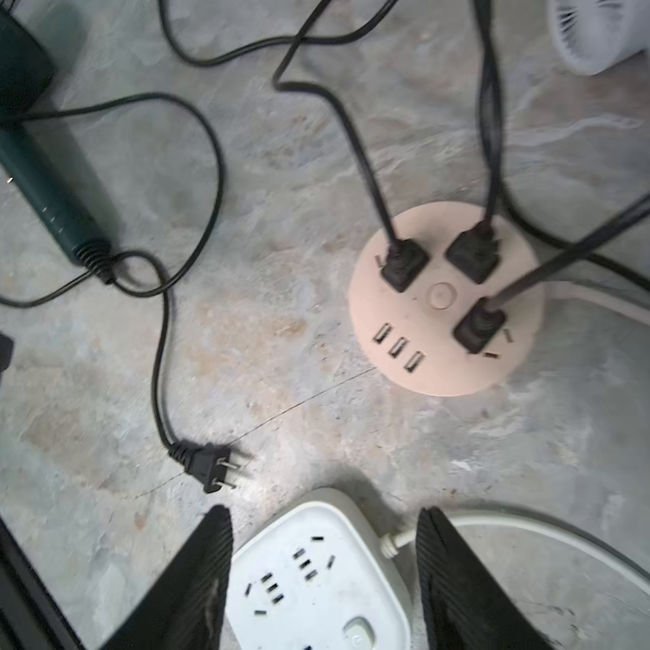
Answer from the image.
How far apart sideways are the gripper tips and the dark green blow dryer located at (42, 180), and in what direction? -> That's 0.227 metres to the left.
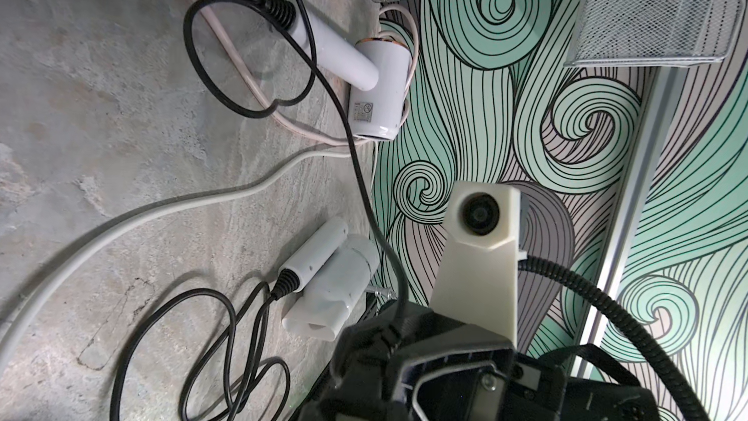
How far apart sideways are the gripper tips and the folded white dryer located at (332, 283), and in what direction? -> That's 0.026 metres to the left.
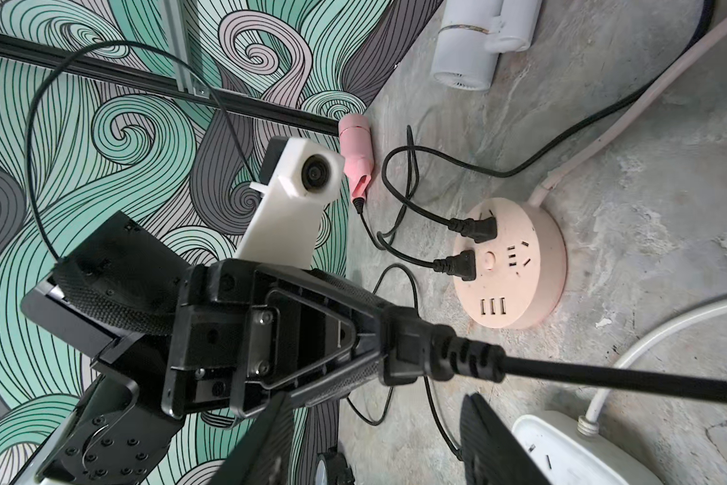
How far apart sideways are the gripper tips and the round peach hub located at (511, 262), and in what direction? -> That's 0.113 metres to the right.
